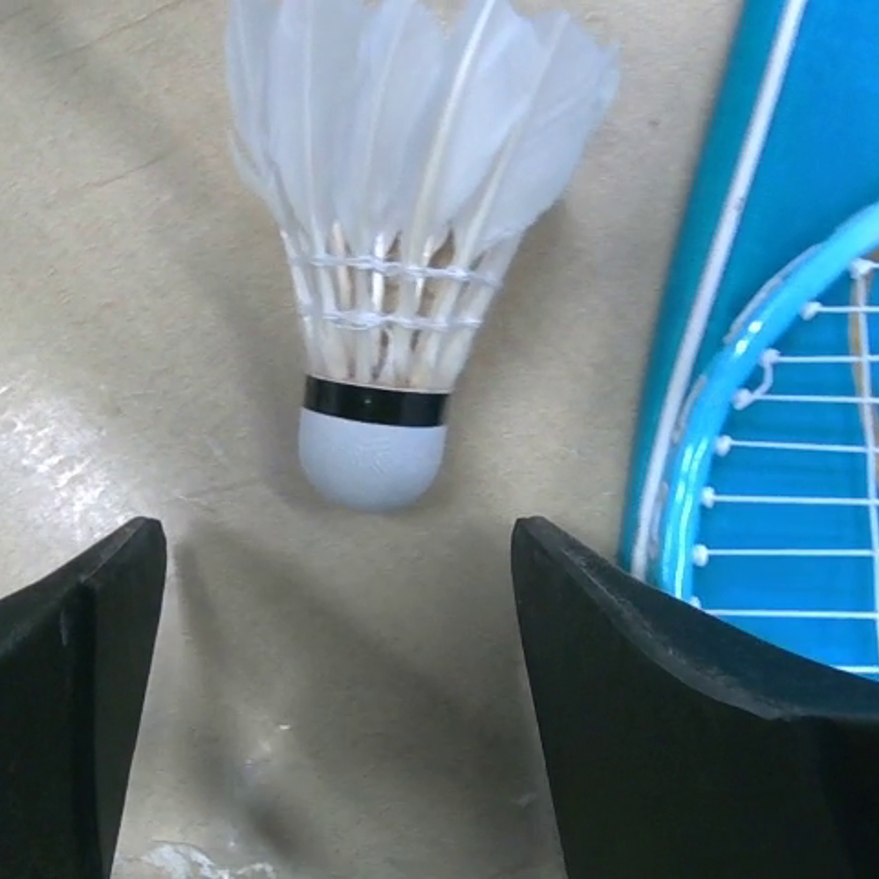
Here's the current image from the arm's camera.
**Question:** Are the gripper fingertips closer than 10 cm to the free white feather shuttlecock at pixel (414, 123)? True or false?
**Answer:** true

